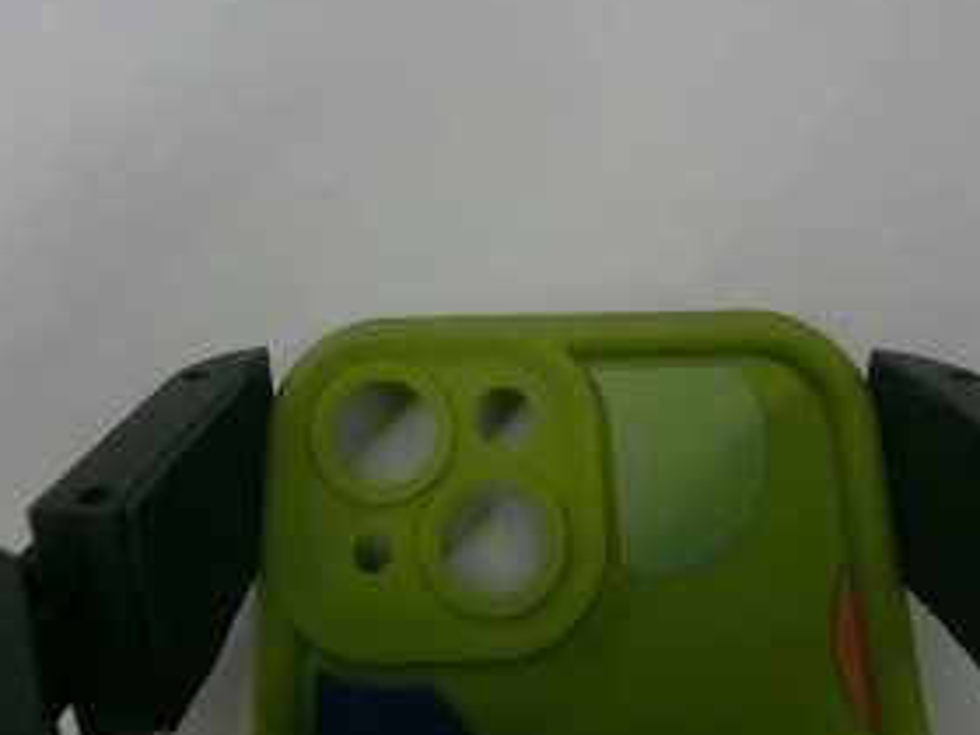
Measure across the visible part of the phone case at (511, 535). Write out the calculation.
Real span ≈ 6.9 cm
Edge pixels: (264, 535), (890, 535)
Apparent span = 890 − 264 = 626 px
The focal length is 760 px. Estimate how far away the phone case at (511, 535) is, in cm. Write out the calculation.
Depth = focal length × real span ÷ apparent span = 760 × 6.9 ÷ 626 = 8.4 cm
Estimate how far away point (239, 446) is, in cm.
8.1
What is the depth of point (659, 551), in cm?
8.3
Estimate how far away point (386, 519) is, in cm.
8.3
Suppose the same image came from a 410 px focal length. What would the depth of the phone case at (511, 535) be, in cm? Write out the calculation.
Depth = focal length × real span ÷ apparent span = 410 × 6.9 ÷ 626 = 4.5 cm
